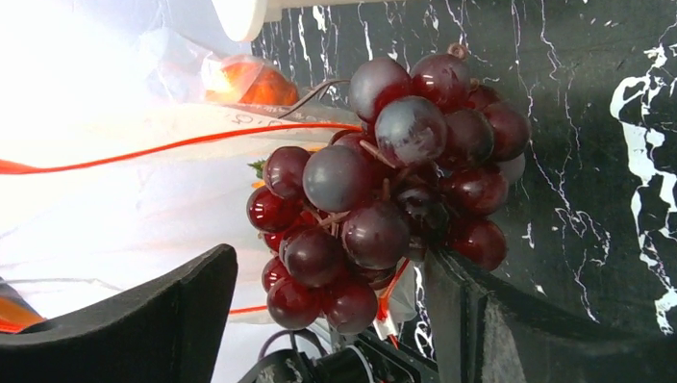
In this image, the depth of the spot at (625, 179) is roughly twenty centimetres.
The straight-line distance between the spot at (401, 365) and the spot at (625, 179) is thirty centimetres.
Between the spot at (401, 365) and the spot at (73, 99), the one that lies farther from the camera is the spot at (73, 99).
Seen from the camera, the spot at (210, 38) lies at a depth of seventy centimetres.
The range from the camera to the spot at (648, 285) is twenty centimetres.
